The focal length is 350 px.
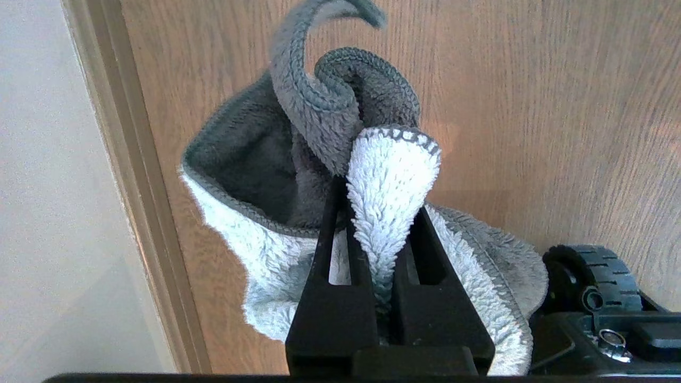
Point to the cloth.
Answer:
[390, 175]

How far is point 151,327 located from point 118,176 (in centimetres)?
27.6

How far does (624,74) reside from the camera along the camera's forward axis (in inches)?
17.07

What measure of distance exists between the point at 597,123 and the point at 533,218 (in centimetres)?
15.7

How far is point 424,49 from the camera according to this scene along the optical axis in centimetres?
42.8

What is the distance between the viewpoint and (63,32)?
369 millimetres

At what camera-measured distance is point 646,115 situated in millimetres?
454

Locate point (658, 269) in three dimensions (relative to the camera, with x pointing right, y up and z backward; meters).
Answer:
(0.516, -0.120, -0.558)

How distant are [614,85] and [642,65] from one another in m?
0.04

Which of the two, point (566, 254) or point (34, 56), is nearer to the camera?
point (34, 56)

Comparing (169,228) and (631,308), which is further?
(169,228)

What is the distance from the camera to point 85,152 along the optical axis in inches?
16.32

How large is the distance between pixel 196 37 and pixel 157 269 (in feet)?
1.19

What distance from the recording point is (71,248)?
417mm

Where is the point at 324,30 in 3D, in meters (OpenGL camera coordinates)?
(-0.021, 0.202, -0.419)

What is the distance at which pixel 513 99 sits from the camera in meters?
0.45

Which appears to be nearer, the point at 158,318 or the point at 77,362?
the point at 77,362

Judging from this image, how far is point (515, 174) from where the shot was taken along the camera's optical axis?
1.629 ft
